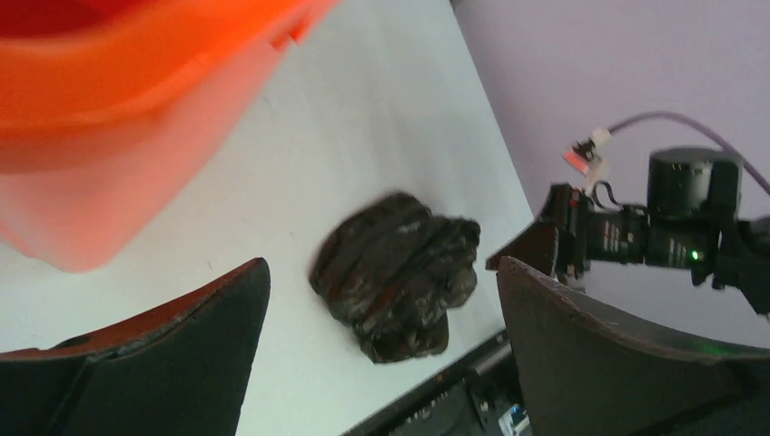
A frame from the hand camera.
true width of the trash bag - 202 millimetres.
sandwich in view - 0.
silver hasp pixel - Not in the image.
